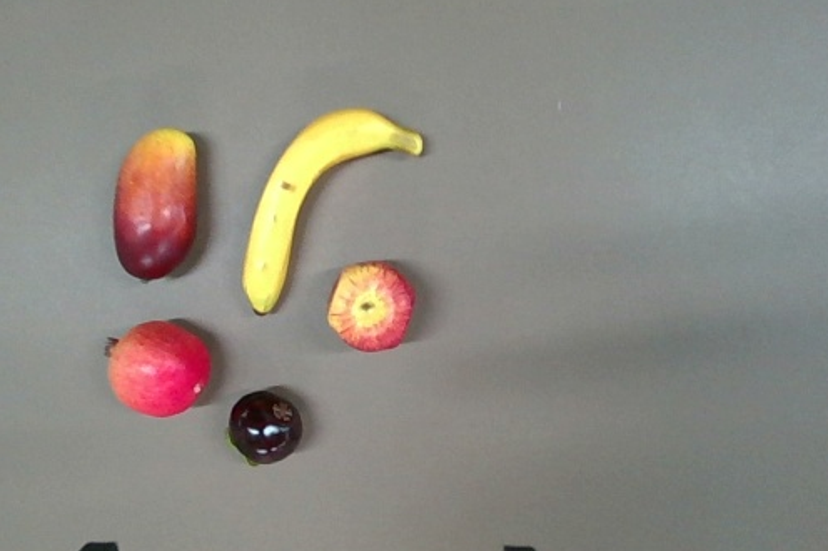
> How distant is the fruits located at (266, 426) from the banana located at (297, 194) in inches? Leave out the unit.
7.3
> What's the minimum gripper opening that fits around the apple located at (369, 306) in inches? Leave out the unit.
2.4
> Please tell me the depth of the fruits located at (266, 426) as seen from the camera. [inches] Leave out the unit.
20.5
